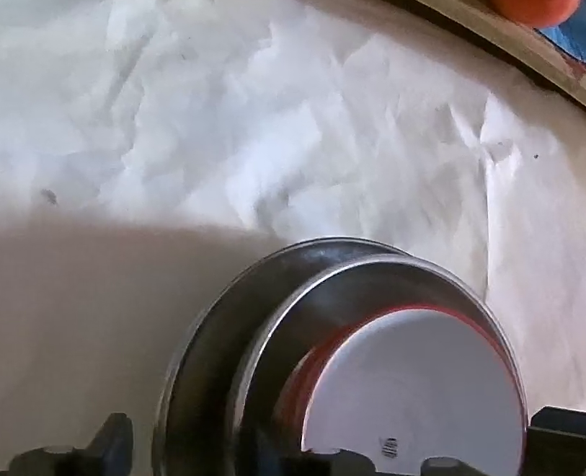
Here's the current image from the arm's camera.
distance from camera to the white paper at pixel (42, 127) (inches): 8.5
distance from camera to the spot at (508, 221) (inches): 12.3
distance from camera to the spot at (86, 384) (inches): 7.3
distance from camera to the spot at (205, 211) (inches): 9.2
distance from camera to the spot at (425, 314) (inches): 7.0
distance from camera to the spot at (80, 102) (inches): 9.0
